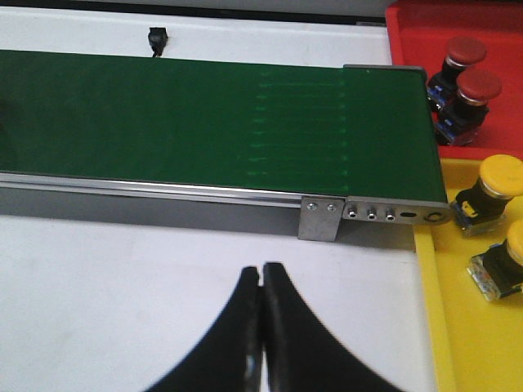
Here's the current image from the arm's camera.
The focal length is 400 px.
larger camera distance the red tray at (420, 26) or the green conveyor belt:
the red tray
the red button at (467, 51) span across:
35 mm
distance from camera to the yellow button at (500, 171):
307 mm
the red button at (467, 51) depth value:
386 mm
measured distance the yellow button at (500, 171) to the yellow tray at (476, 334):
127 mm
